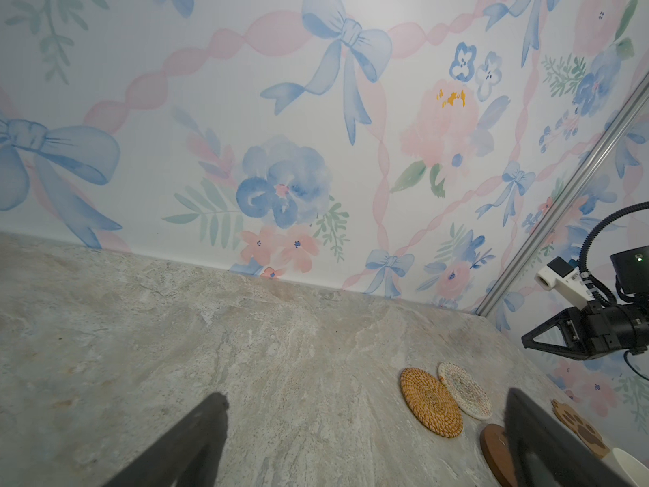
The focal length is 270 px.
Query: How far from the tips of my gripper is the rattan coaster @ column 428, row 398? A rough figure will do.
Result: 0.37 m.
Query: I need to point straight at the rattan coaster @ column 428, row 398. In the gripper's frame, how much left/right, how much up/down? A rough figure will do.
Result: 0.10 m right, 0.28 m down.
